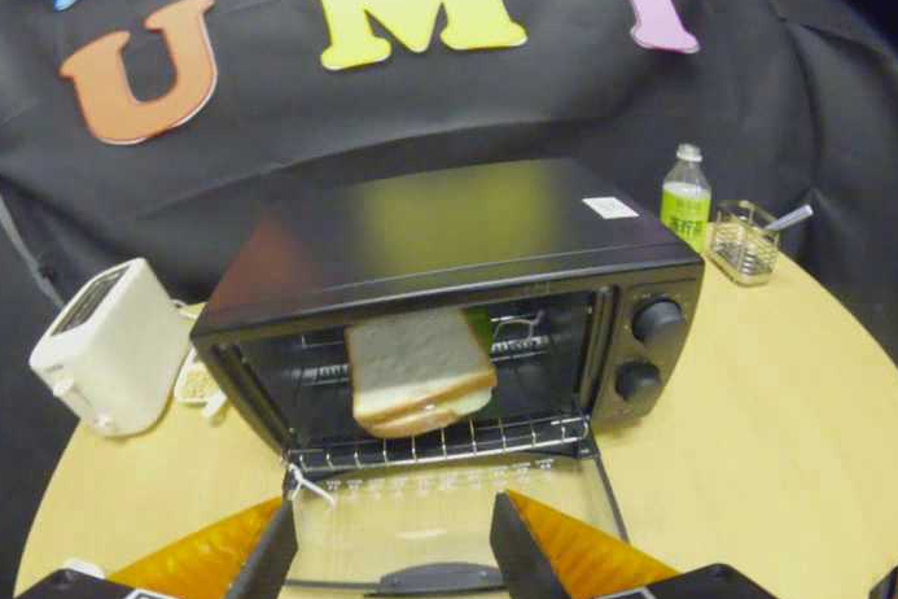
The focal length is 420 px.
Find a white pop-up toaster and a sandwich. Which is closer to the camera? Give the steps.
White pop-up toaster: pixel (113, 344), depth ≈ 39.7 cm
Sandwich: pixel (420, 370), depth ≈ 30.2 cm
Compare the depths: 30.2 < 39.7
Answer: sandwich
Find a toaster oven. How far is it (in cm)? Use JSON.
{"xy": [450, 296], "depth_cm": 22.5}
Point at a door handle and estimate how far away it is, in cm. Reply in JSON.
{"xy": [438, 578], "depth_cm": 26.1}
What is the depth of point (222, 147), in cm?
57.9
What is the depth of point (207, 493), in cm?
37.4
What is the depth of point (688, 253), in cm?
21.1
